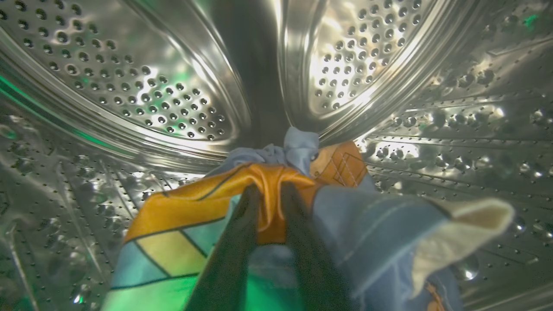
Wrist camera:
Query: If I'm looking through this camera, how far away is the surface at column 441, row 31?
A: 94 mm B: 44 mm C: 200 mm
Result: C
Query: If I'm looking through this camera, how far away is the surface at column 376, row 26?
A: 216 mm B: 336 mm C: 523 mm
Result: A
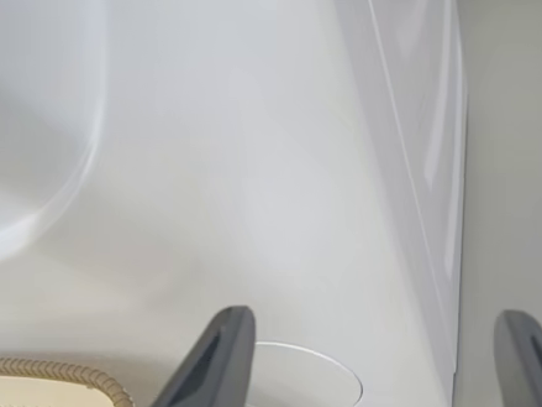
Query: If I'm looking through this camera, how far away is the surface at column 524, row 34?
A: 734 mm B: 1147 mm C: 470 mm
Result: A
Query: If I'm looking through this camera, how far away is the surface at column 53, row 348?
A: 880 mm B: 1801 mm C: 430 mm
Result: C
